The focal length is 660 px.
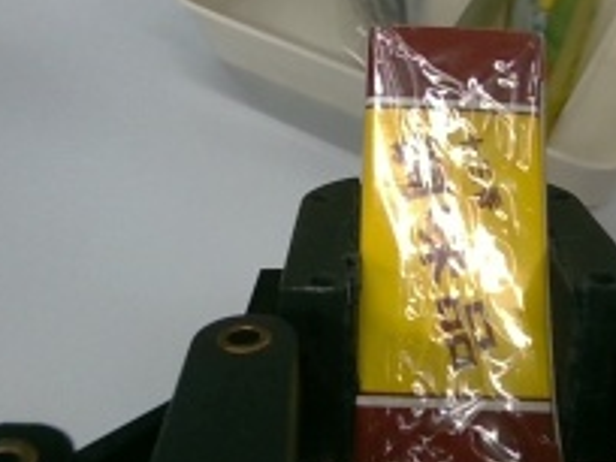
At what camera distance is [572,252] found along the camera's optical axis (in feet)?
0.262

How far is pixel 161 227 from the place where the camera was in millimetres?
304

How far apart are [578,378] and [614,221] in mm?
215

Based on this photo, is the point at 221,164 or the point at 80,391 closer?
the point at 80,391

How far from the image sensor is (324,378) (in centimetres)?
7.9

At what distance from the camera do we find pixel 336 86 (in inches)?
11.01

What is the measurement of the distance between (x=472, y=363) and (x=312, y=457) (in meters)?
0.022

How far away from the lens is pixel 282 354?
0.070 meters

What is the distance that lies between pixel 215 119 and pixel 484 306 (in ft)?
0.856

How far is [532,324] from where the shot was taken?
0.080 metres

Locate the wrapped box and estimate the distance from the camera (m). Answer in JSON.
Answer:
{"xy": [460, 267], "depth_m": 0.083}

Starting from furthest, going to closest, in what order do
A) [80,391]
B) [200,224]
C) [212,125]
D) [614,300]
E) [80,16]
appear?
[80,16]
[212,125]
[200,224]
[80,391]
[614,300]

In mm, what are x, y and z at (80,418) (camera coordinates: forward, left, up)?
(273, 88, -73)

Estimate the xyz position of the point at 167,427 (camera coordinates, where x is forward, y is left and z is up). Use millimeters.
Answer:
(60, 12, -17)

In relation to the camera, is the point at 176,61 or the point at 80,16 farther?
the point at 80,16

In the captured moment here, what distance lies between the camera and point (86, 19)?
0.372 m

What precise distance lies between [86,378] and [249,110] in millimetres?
141

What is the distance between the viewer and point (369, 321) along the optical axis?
8.3 centimetres
